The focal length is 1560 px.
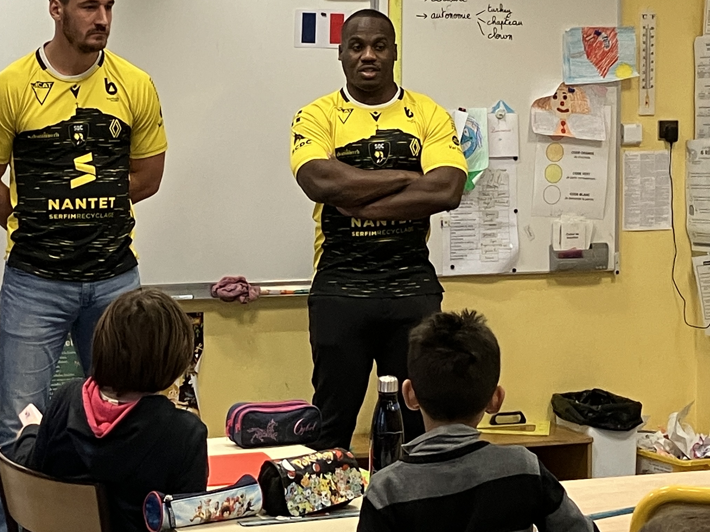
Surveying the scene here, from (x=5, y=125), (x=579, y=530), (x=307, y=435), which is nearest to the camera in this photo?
(x=579, y=530)

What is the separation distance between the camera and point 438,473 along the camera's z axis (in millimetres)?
2646

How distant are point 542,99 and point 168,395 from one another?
2971 millimetres

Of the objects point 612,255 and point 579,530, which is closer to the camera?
point 579,530

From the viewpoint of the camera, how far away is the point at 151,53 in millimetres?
5265

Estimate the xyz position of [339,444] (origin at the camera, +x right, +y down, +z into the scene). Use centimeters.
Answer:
(-5, 55, 488)

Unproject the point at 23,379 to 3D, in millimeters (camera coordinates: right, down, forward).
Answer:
(-953, 328, 4478)

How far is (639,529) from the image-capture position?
2537mm

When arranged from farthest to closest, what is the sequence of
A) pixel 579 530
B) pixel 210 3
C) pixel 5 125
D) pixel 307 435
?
1. pixel 210 3
2. pixel 5 125
3. pixel 307 435
4. pixel 579 530

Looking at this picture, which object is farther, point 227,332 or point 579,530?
point 227,332

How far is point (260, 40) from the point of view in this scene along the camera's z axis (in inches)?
213

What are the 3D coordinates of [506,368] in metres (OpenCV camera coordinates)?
(0.57, 0.38, 5.95)

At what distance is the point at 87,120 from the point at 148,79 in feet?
0.92

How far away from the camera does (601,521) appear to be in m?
3.09

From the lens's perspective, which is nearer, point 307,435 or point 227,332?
point 307,435

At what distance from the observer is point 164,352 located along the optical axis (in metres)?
3.05

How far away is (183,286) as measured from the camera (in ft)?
17.7

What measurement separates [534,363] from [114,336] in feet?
10.4

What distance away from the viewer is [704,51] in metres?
6.06

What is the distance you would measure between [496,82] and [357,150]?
1.22 metres

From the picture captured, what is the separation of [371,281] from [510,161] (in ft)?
4.22

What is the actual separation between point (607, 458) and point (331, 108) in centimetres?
186

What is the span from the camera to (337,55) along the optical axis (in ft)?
18.2
